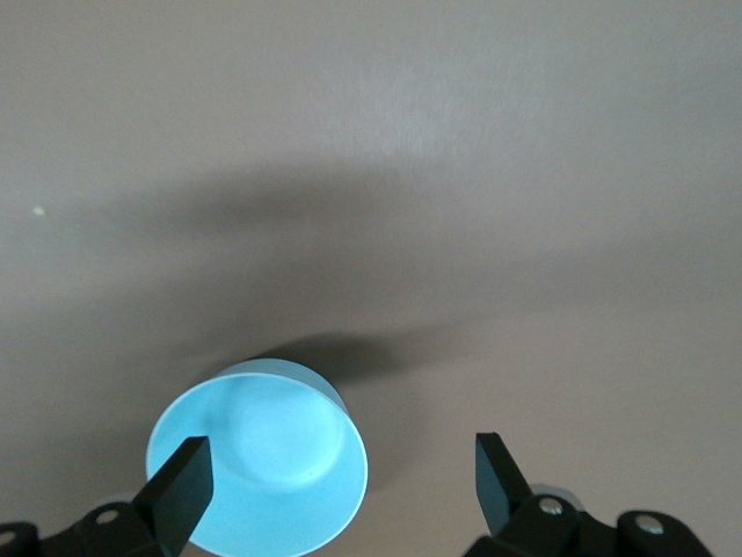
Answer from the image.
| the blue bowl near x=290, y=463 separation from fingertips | 14.9 cm |
